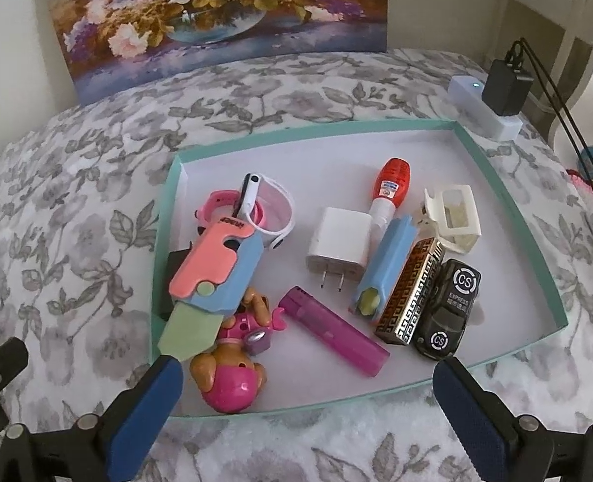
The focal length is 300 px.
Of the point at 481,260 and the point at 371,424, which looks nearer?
the point at 371,424

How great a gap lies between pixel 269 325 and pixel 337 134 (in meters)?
0.193

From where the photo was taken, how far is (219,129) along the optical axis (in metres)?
0.330

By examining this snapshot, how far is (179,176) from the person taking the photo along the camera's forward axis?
0.272 metres

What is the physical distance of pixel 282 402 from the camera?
0.174 meters

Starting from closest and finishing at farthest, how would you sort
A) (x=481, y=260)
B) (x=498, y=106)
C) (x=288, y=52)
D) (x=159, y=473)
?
1. (x=159, y=473)
2. (x=481, y=260)
3. (x=498, y=106)
4. (x=288, y=52)

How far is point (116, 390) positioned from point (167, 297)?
0.302 feet

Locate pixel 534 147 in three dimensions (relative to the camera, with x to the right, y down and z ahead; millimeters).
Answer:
(316, -135, 299)

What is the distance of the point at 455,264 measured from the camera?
0.613 ft

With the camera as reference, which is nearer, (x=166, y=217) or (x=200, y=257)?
(x=200, y=257)

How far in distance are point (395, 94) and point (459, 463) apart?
40.0cm

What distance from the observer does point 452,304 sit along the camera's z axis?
17.0 cm

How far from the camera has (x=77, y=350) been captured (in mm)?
201

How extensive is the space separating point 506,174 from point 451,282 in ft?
0.631

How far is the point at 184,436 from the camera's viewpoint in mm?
163

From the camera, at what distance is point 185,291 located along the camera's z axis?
0.532 ft

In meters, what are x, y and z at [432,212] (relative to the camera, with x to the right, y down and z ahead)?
(0.102, -0.023, 0.212)
